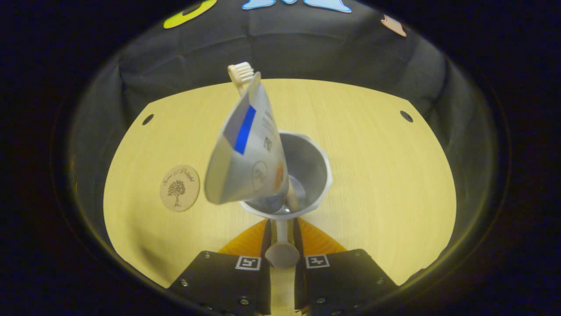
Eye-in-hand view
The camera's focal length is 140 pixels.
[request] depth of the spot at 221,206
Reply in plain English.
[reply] The camera's distance to the spot at 221,206 comes out to 17 centimeters.
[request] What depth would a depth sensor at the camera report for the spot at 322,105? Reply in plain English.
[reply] The camera sees the spot at 322,105 at a depth of 27 centimeters.
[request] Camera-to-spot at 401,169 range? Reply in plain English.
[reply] The spot at 401,169 is at a depth of 19 centimeters.
